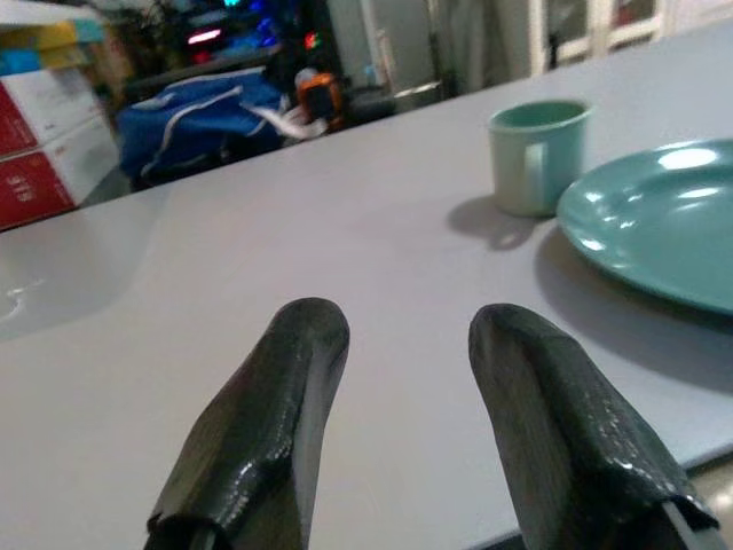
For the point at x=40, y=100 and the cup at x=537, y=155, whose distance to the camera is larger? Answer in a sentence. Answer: Between the point at x=40, y=100 and the cup at x=537, y=155, the object deeper in the scene is the point at x=40, y=100.
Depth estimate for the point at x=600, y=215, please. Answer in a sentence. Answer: From the viewpoint of this photo, the point at x=600, y=215 is 34.0 cm away.
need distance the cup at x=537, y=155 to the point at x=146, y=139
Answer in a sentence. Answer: The actual distance between the cup at x=537, y=155 and the point at x=146, y=139 is close to 74.0 cm.
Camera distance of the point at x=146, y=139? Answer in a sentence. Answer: The point at x=146, y=139 lies at roughly 84.0 cm from the camera.
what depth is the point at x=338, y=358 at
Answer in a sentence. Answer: The estimated depth of the point at x=338, y=358 from the camera is 9.2 cm.
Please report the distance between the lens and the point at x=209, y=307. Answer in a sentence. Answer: The picture puts the point at x=209, y=307 at a depth of 38.6 cm.
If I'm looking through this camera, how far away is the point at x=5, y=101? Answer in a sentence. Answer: The estimated depth of the point at x=5, y=101 from the camera is 72.1 cm.
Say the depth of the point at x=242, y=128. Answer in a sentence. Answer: The distance from the camera to the point at x=242, y=128 is 84.0 cm.
